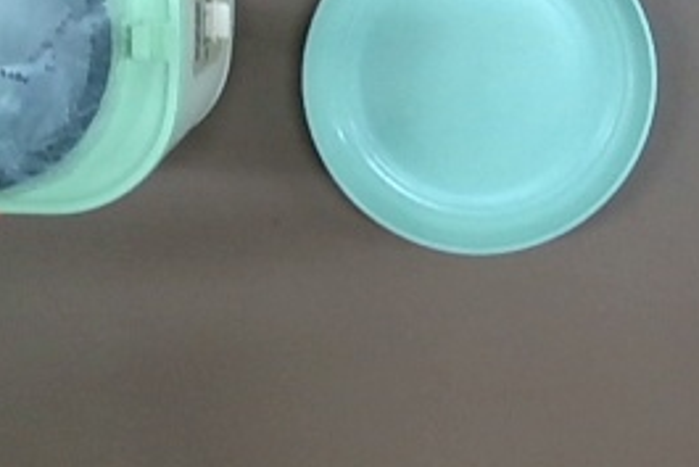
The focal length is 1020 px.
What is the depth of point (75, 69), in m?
0.405
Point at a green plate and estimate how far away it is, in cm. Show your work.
Pixel: (476, 54)
Endpoints: (304, 77), (655, 77)
Size in pixels = 655 − 304 = 351 px
Real size ≈ 19.7 cm
Depth = focal length × real size ÷ size in pixels = 1020 × 19.7 ÷ 351 = 57.2 cm
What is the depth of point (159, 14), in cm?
41.3
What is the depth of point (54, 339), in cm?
63.6
